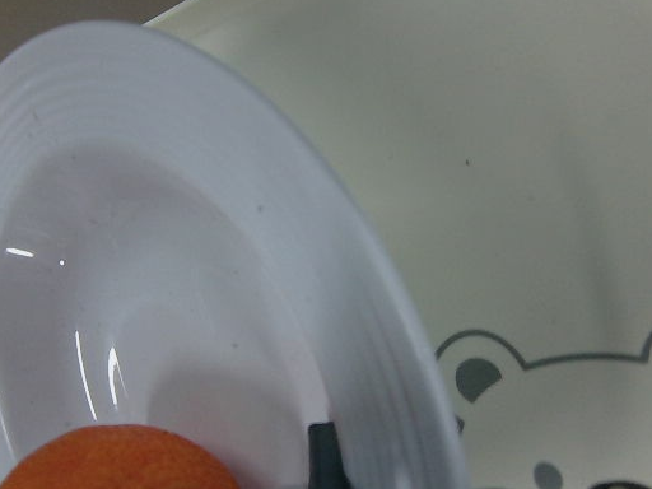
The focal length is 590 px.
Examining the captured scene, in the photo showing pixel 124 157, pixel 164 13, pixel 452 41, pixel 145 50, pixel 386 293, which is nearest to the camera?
pixel 386 293

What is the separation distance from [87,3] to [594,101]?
0.830 ft

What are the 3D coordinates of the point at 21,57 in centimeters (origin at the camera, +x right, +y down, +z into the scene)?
(-8.5, -5.2, 16.1)

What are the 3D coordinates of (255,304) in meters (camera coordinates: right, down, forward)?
(-0.020, 0.017, 0.167)

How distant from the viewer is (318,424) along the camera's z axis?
0.453 ft

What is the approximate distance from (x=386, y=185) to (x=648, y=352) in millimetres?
101

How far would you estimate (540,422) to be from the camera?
199mm

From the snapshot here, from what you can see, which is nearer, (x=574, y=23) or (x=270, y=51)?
(x=574, y=23)

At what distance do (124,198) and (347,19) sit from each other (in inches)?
4.32

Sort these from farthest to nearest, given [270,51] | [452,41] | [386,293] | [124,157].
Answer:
[270,51], [452,41], [124,157], [386,293]

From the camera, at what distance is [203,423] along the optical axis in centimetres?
19.0

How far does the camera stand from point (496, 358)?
0.673ft

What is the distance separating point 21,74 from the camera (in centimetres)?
16.4

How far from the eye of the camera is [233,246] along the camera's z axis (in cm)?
15.9

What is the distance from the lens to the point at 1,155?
7.25 inches

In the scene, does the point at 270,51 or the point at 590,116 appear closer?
the point at 590,116

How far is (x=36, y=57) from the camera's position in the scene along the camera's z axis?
0.519 ft

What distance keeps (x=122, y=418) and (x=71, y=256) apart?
0.06m

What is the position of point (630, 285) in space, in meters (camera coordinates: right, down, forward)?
(0.093, 0.013, 0.182)

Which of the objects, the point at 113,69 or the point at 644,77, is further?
the point at 644,77

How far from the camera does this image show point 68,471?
150mm

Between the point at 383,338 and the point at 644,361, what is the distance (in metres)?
0.11

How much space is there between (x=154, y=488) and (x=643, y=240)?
0.16 meters
